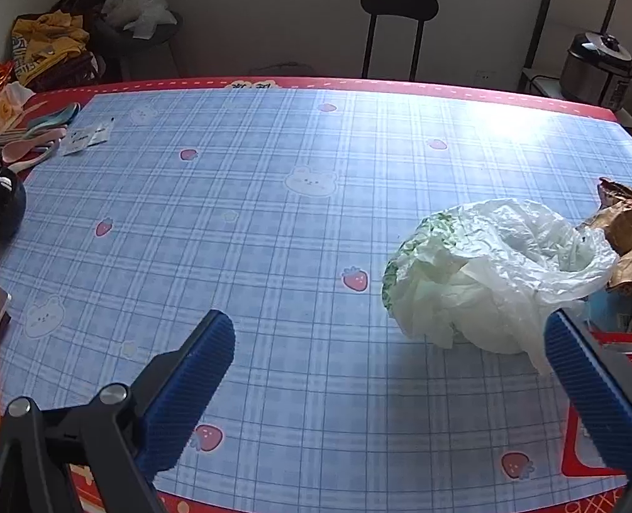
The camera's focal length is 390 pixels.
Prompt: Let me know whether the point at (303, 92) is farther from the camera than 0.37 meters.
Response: yes

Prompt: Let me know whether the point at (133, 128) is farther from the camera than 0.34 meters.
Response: yes

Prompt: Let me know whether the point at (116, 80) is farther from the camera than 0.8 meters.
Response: yes

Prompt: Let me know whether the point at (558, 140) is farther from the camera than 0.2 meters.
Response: yes

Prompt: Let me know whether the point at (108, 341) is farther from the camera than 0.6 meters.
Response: no

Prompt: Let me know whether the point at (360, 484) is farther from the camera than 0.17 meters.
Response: yes

